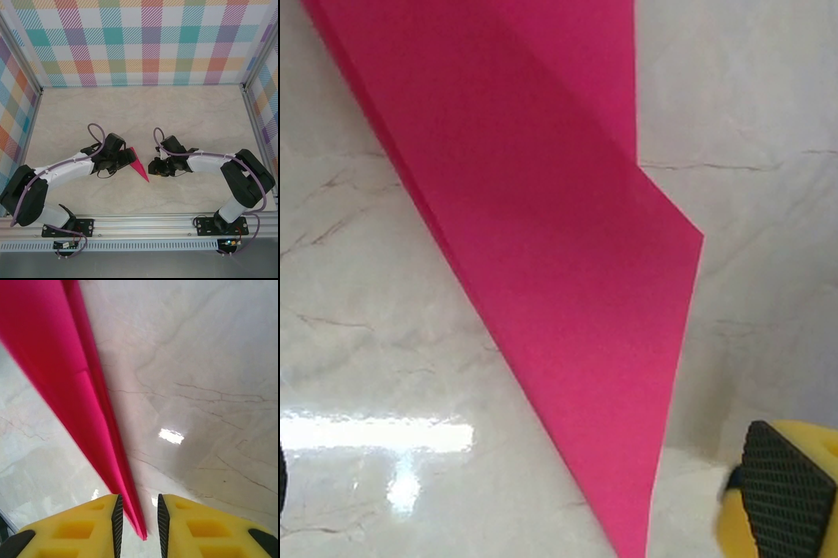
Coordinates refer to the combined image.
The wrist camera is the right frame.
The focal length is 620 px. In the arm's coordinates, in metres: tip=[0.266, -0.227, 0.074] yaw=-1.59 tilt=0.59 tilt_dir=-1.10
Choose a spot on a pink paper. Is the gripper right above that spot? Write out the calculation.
Pink paper: pixel (515, 202)
Going straight down, the gripper lands at: (382, 337)
Error right in the image ≈ 0.032 m
Error up in the image ≈ 0.029 m
Image right, in the arm's axes = (cos(yaw), sin(yaw)) = (cos(-1.59), sin(-1.59)) = (-0.019, -1.000)
Image up, in the arm's axes = (-sin(yaw), cos(yaw)) = (1.000, -0.019)
Move = error right × image right + error up × image up = 0.032 × (-0.019, -1.000) + 0.029 × (1.000, -0.019) = (0.028, -0.033) m
Target = tip + move = (0.266, -0.227) + (0.028, -0.033) = (0.294, -0.260) m
Distance to move = √(0.028² + (-0.033)²) = 0.043 m
Lined up (within 0.02 m)? 0.043 ≥ 0.02, so no
